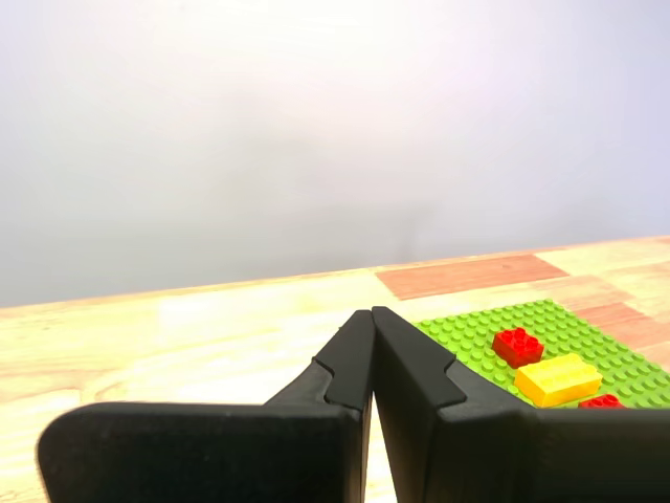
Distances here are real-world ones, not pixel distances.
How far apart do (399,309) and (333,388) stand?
1.343ft

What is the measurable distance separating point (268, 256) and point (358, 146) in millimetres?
359

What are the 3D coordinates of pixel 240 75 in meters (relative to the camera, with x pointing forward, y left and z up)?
(0.873, 0.195, 0.371)

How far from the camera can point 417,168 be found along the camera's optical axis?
111.5cm

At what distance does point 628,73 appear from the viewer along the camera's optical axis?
122.0cm

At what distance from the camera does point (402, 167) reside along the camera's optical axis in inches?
43.25

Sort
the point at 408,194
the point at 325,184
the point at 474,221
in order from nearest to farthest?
1. the point at 325,184
2. the point at 408,194
3. the point at 474,221

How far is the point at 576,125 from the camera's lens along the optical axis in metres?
1.237

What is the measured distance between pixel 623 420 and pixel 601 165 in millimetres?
1582

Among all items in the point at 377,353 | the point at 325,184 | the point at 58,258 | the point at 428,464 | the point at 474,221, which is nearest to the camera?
the point at 428,464

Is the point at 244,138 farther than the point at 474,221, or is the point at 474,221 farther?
the point at 474,221

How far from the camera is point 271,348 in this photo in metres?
0.384

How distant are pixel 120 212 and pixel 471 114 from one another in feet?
2.981

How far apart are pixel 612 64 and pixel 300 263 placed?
3.527 ft

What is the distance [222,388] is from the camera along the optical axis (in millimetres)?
332

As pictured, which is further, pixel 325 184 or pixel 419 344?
pixel 325 184

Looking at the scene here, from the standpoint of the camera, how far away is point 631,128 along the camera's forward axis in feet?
4.289

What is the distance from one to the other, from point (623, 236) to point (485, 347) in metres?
1.446

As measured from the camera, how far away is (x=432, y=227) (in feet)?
3.985

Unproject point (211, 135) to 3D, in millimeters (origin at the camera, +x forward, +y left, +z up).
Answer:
(898, 262, 251)

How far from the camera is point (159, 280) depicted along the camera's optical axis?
3.192 feet

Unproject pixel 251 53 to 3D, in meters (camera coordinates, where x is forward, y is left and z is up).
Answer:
(0.863, 0.169, 0.414)

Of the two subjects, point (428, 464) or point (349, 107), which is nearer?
point (428, 464)
